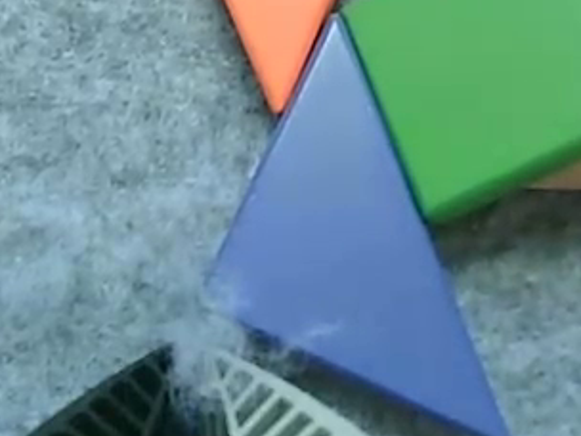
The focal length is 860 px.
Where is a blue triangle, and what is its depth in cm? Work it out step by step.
Location: (327, 268)
Endpoints: (226, 310), (424, 228)
Apparent span = √((424 - 226)² + (310 - 228)²) = 214 px
True span ≈ 3.0 cm
Distance = focal length · true span / apparent span = 860 · 3.0 / 214 = 12.1 cm
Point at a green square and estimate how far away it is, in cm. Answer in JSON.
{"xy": [511, 54], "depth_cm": 11.5}
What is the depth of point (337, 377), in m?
0.130
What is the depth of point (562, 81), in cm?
11.2
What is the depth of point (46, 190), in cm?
13.6
